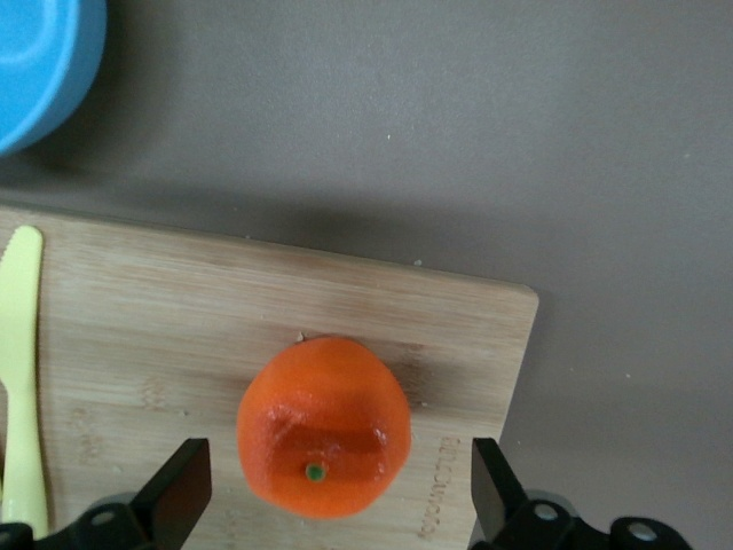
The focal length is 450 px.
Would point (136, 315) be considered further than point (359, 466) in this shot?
Yes

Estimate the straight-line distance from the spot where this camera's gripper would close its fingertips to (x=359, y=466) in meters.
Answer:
0.011

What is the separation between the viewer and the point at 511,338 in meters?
0.220

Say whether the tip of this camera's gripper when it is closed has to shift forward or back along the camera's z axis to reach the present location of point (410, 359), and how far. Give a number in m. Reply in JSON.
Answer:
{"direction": "forward", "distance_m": 0.056}

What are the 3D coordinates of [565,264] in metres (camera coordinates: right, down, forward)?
(0.100, -0.008, 0.226)

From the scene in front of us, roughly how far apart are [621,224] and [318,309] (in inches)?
6.16

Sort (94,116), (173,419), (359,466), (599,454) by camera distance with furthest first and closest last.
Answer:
(599,454)
(173,419)
(94,116)
(359,466)

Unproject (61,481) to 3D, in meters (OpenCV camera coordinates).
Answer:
(-0.161, 0.105, 0.230)

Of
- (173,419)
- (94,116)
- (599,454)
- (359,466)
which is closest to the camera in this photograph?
(359,466)

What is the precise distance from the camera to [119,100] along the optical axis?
0.196m

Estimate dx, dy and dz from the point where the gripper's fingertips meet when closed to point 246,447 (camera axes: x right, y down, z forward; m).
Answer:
(-0.038, 0.004, 0.010)

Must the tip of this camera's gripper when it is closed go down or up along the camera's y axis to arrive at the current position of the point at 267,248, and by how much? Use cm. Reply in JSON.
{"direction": "up", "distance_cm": 7.7}

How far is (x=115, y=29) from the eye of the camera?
0.617 ft

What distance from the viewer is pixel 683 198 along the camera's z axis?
0.720 ft

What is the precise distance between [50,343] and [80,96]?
0.116 meters

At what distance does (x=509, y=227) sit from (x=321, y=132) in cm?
10.2

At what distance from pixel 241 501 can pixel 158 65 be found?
0.220 meters

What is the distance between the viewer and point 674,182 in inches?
8.55

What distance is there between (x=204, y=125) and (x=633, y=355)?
250mm

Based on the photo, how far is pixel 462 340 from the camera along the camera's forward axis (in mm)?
219

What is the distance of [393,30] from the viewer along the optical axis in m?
0.194

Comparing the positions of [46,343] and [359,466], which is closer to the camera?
[359,466]

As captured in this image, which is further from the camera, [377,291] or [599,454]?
[599,454]

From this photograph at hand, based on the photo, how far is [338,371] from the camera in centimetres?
17.8

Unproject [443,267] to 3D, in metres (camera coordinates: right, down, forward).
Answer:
(0.037, -0.006, 0.223)

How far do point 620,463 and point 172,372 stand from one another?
25.6cm

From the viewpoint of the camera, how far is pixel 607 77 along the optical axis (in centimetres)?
20.3
